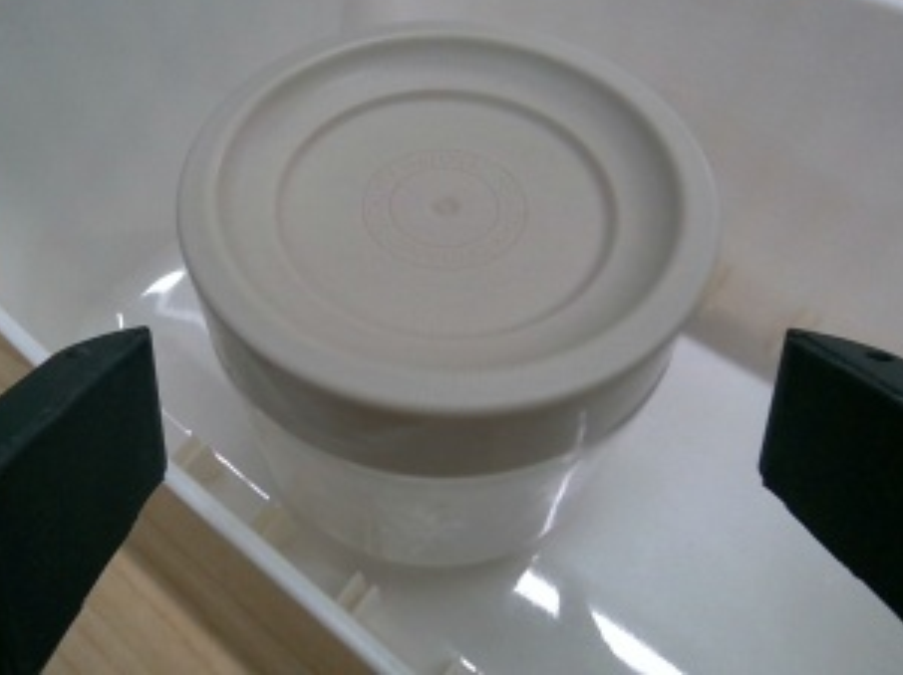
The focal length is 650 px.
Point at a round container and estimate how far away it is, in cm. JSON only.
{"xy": [450, 198], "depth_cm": 10.1}
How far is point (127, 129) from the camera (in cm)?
16.5
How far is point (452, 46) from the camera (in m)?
0.117
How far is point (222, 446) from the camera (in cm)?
16.7
